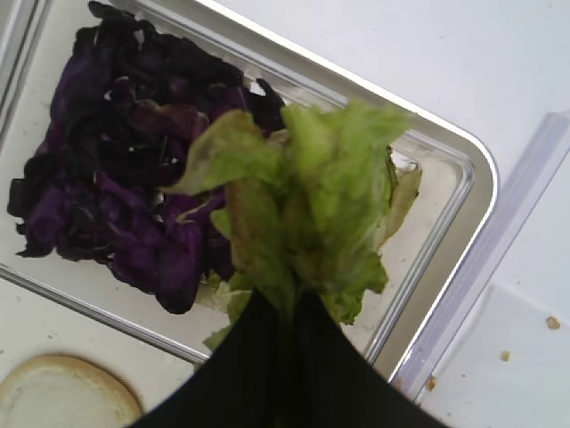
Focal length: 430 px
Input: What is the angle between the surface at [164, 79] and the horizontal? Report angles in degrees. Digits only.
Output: 18
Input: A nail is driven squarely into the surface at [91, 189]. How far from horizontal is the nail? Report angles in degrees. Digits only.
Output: 45
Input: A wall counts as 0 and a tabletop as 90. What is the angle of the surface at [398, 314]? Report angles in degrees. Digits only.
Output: 89
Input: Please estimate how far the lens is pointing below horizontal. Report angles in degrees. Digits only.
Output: 78
